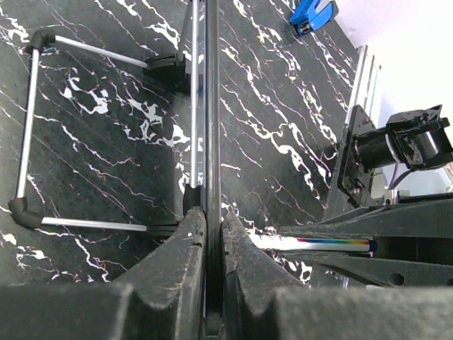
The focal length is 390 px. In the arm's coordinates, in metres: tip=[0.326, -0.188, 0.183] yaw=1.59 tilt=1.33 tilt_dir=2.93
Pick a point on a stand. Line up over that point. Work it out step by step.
Stand: at (29, 124)
Spot straight below the gripper: (45, 260)
Error right in the picture ≈ -0.027 m
Error up in the picture ≈ 0.098 m
Picture right, in the arm's axes = (cos(yaw), sin(yaw)) = (cos(1.59), sin(1.59)) = (-0.019, 1.000)
Picture up, in the arm's axes = (-sin(yaw), cos(yaw)) = (-1.000, -0.019)
Move = error right × picture right + error up × picture up = -0.027 × (-0.019, 1.000) + 0.098 × (-1.000, -0.019) = (-0.097, -0.029) m
Goal = tip + move = (0.326, -0.188) + (-0.097, -0.029) = (0.229, -0.217) m
Length of the move = √((-0.097)² + (-0.029)²) = 0.101 m
Lined up to begin with (within 0.02 m)? 0.101 ≥ 0.02, so no
